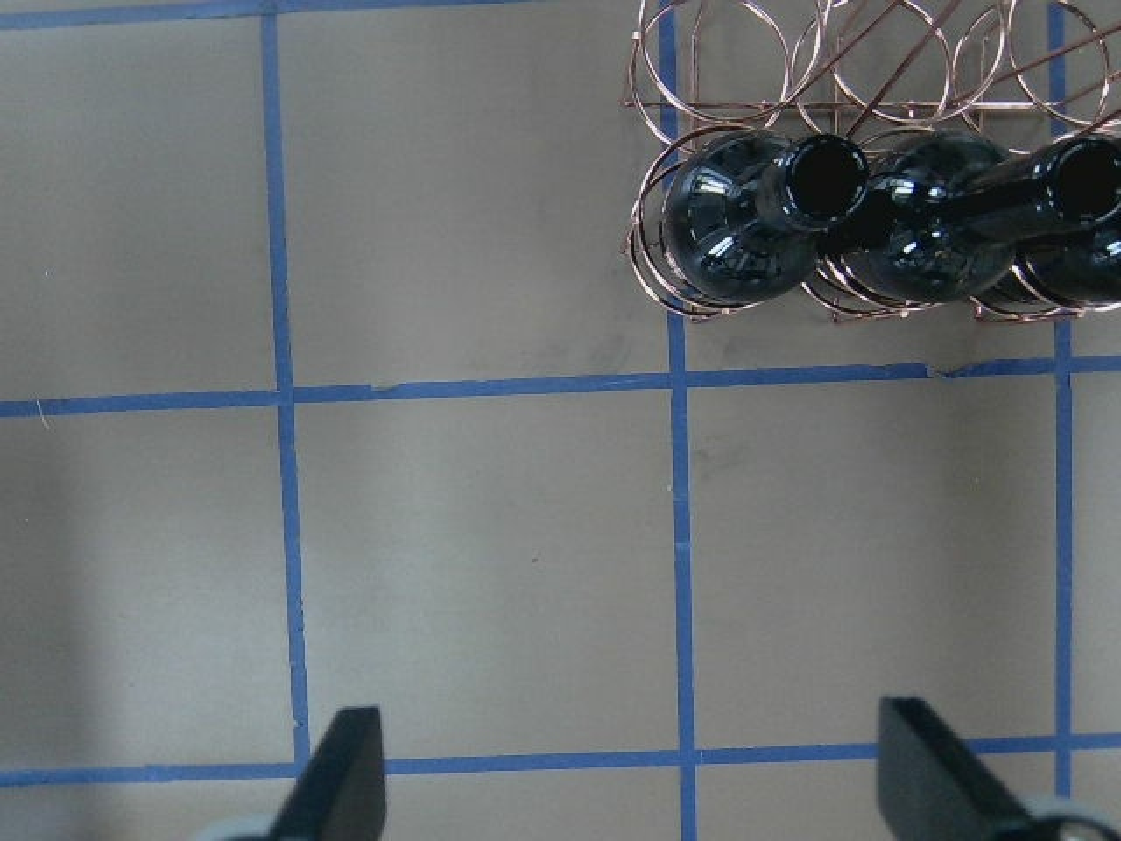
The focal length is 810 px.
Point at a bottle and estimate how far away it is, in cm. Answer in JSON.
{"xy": [719, 253], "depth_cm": 33.4}
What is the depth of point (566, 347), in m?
0.506
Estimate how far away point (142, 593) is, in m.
0.517
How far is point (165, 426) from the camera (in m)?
0.511
